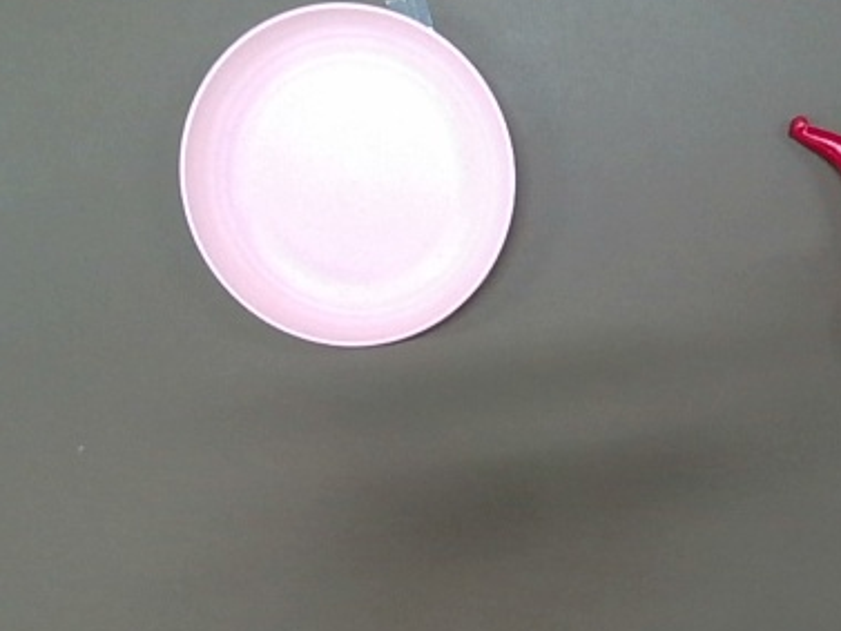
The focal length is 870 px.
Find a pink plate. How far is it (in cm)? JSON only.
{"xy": [346, 148], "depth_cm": 51.7}
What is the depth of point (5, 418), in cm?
56.6
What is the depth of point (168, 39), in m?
0.514
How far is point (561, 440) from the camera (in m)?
0.563
